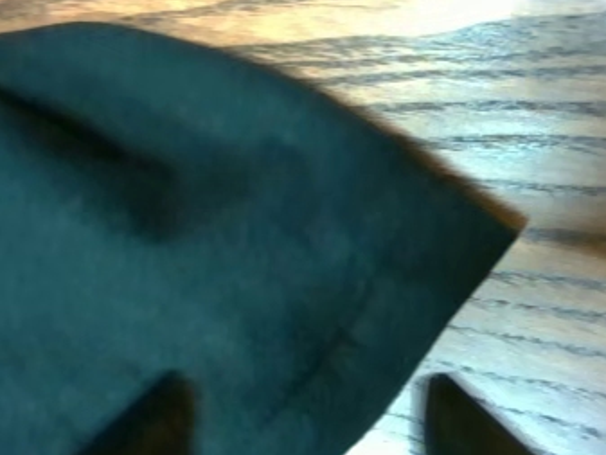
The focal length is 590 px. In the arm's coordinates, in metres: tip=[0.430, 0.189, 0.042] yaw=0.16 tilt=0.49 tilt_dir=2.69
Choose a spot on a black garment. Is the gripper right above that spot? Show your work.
Black garment: at (67, 216)
Going straight down, the gripper lands at: (384, 310)
Gap right in the picture ≈ -0.092 m
Gap up in the picture ≈ 0.016 m
Picture right, in the arm's axes = (cos(yaw), sin(yaw)) = (cos(0.16), sin(0.16)) = (0.987, 0.159)
Picture up, in the arm's axes = (-sin(yaw), cos(yaw)) = (-0.159, 0.987)
Move = gap right * picture right + gap up * picture up = -0.092 * (0.987, 0.159) + 0.016 * (-0.159, 0.987) = (-0.093, 0.001) m
New position = tip + move = (0.430, 0.189) + (-0.093, 0.001) = (0.337, 0.190) m
Distance to move = sqrt((-0.093)^2 + 0.001^2) = 0.093 m
Lined up (within 0.02 m)? 0.093 >= 0.02, so no
